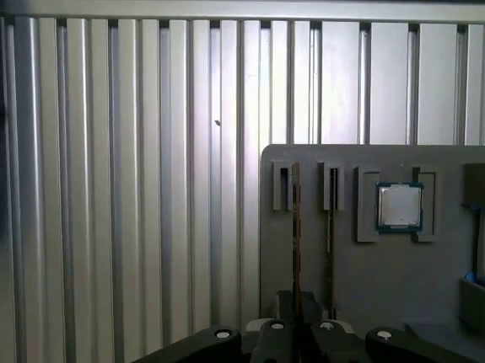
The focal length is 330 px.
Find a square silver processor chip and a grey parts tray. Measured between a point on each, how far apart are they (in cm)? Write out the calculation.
Square silver processor chip: pixel (400, 199), depth ≈ 24.6 cm
Grey parts tray: pixel (394, 279), depth ≈ 26.1 cm
Offset in the image plane ≈ 6.3 cm
Depth offset = 26.1 - 24.6 = 1.5 cm
Straight-line distance = √(offset in the image plane² + depth offset²) = √(6.3² + 1.5²) = 6.5 cm
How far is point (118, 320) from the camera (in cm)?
26.8
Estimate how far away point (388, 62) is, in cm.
25.9
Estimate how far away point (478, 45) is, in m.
0.260
